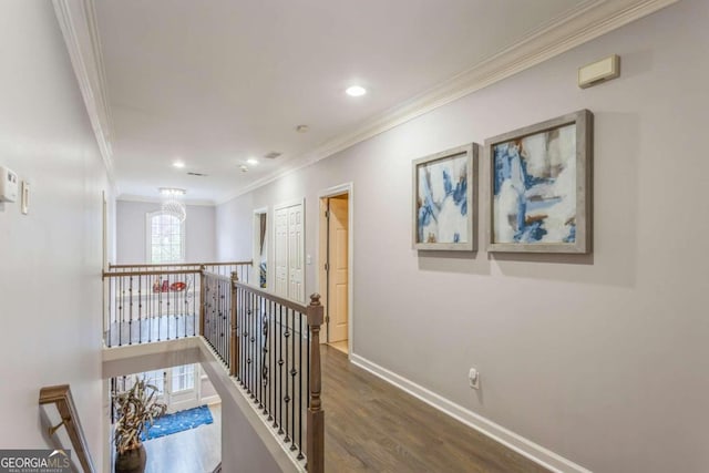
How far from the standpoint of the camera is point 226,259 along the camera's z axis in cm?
921

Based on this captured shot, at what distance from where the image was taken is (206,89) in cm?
302

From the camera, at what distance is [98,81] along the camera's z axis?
2.82 metres

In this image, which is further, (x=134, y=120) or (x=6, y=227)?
(x=134, y=120)

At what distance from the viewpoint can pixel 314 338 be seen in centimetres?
203

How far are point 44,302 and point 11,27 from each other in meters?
1.09

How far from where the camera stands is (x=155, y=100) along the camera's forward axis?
3.26 m

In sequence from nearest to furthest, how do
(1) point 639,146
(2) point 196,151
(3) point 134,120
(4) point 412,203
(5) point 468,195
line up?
(1) point 639,146
(5) point 468,195
(4) point 412,203
(3) point 134,120
(2) point 196,151

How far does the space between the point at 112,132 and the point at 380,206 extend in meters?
3.25

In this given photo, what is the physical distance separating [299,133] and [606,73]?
120 inches

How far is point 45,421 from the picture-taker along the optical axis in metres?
1.49

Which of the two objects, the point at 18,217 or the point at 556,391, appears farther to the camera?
the point at 556,391

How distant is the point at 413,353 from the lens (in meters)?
3.20

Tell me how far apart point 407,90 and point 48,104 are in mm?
2351

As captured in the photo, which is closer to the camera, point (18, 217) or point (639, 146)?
point (18, 217)

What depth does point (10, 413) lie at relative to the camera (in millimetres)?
1114

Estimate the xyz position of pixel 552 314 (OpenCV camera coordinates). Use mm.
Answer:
(1208, 474, 2195)

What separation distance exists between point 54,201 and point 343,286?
11.5 ft

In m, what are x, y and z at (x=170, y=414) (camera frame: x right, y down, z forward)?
(-4.69, 4.53, 9.13)

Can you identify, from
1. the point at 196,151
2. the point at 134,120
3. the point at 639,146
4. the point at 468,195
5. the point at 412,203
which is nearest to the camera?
the point at 639,146

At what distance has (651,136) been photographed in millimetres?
1783

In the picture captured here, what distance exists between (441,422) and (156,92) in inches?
140

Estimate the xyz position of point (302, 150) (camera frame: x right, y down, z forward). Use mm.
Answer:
(-705, -1182, 4918)
